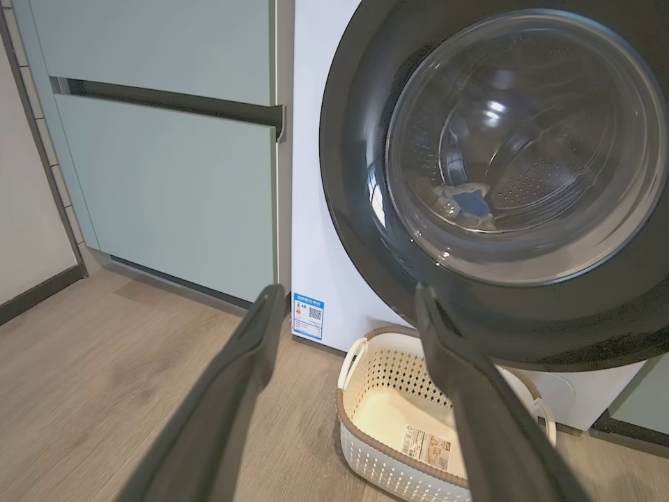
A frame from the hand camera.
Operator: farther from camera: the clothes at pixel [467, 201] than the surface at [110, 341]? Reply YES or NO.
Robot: NO.
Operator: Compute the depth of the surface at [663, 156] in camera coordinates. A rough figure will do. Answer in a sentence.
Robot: The camera's distance to the surface at [663, 156] comes out to 32 centimetres.
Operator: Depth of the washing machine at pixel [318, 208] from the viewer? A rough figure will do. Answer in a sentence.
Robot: Looking through the camera, the washing machine at pixel [318, 208] is about 56 centimetres away.
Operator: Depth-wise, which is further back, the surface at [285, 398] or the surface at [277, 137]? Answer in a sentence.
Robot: From the camera's viewpoint, the farther of the surface at [285, 398] and the surface at [277, 137] is the surface at [285, 398].
